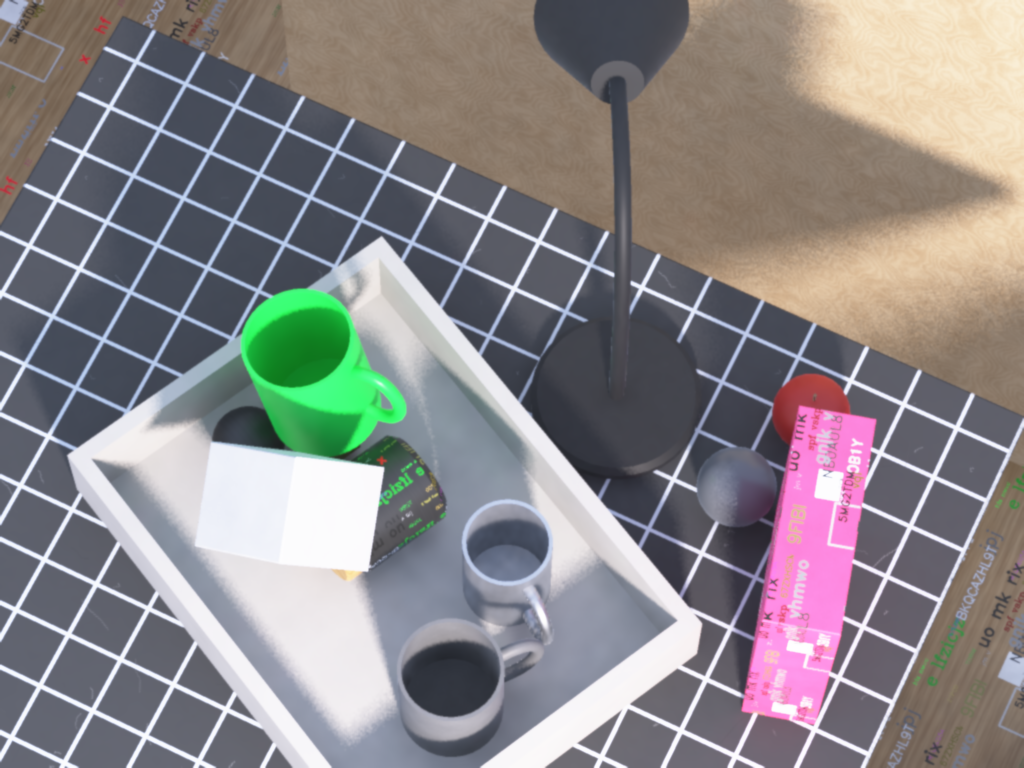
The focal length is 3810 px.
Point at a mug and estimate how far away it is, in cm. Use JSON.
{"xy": [456, 684], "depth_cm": 291.6}
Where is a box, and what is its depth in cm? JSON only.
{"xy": [809, 564], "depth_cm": 272.5}
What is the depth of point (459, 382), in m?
2.996
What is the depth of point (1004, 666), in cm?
371.9
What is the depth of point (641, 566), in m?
2.880
